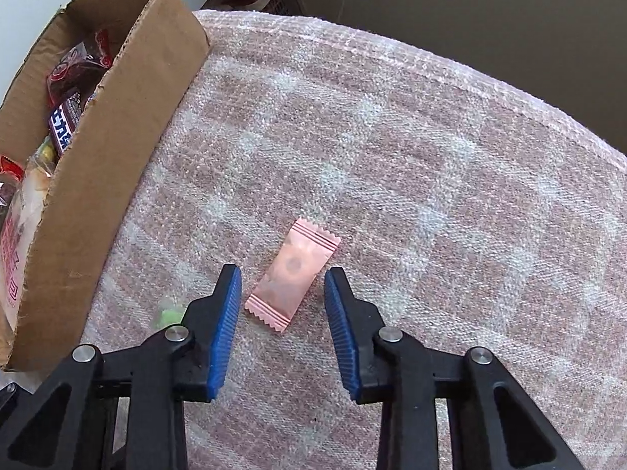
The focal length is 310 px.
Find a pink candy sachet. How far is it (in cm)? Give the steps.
Position in the image: (308, 245)
Endpoints: (262, 319), (320, 227)
Span in the image = √((320 − 262)² + (319 − 227)²) = 109 px
Real span ≈ 5.0 cm
Depth = focal length × real span / span in the image = 310 × 5.0 / 109 = 14.2 cm
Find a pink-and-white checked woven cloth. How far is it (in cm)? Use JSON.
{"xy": [485, 218], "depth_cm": 11.5}
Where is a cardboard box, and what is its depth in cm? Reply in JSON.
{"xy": [165, 45], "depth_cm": 15.0}
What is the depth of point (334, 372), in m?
0.119
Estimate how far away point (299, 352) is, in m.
0.126
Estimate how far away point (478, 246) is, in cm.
11.3
